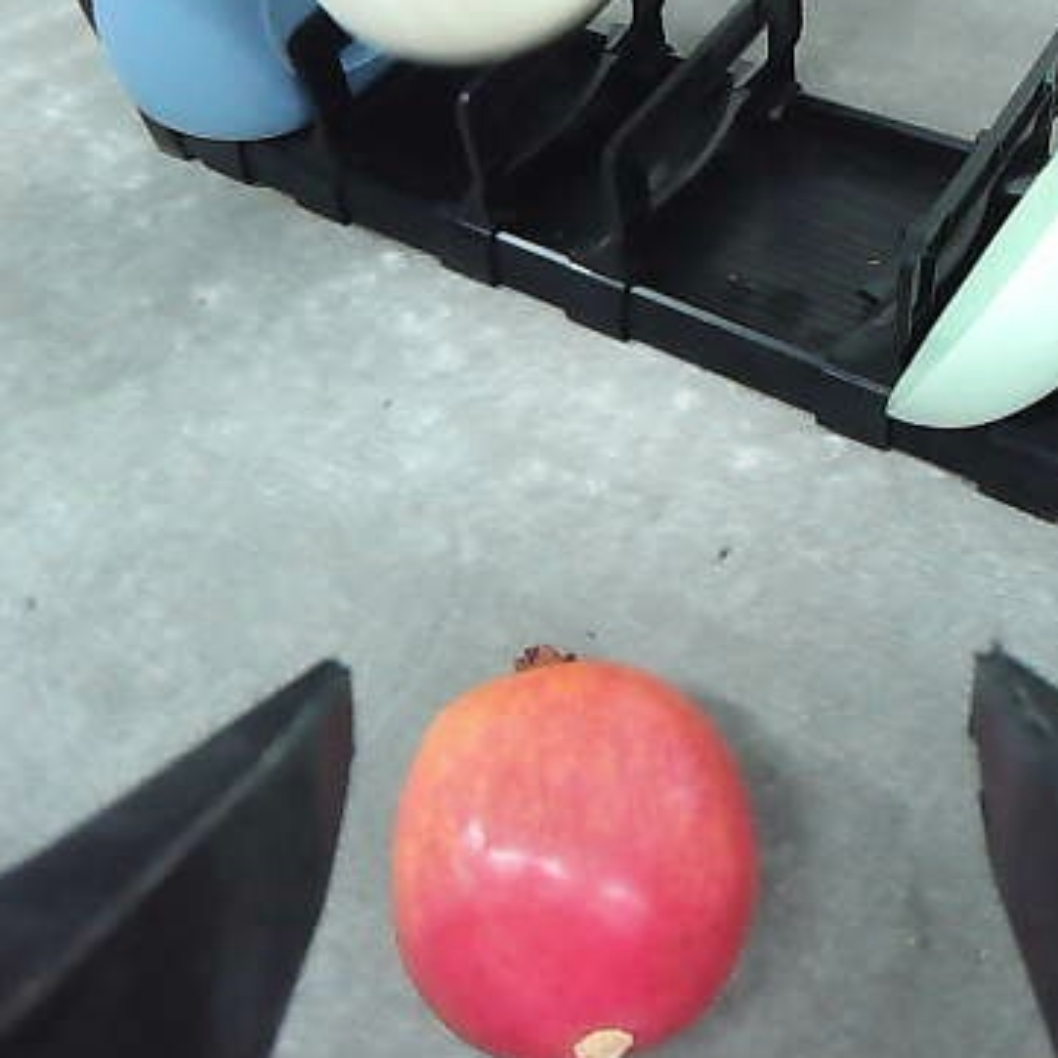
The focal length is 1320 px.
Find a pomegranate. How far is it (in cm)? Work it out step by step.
Pixel: (575, 854)
Edge pixels: (394, 858), (757, 858)
Apparent span = 757 - 394 = 363 px
Actual span ≈ 7.4 cm
Depth = focal length * actual span / apparent span = 1320 * 7.4 / 363 = 26.9 cm
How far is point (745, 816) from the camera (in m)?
0.280
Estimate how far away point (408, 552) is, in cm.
38.3
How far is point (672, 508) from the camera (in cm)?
38.1
